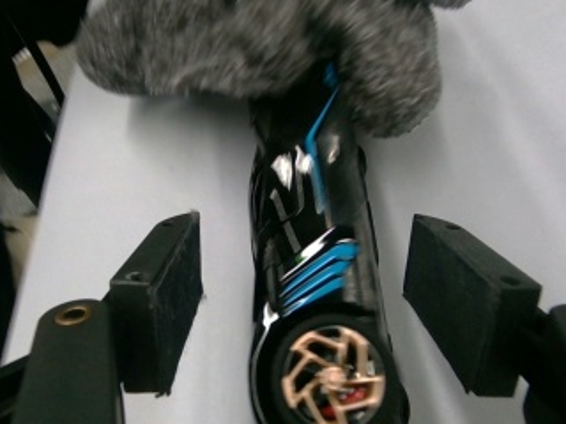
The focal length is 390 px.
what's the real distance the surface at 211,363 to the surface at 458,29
approx 8.2 inches

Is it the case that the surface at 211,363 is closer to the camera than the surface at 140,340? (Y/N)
N

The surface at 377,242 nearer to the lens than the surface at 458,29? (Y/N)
Y

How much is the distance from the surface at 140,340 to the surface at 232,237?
Estimated: 3.7 inches.

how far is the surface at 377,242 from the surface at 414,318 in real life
They're about 1.2 inches apart.

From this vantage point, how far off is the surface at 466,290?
The camera is 2.9 inches from the surface at 466,290.

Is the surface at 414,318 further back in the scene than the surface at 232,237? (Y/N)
N

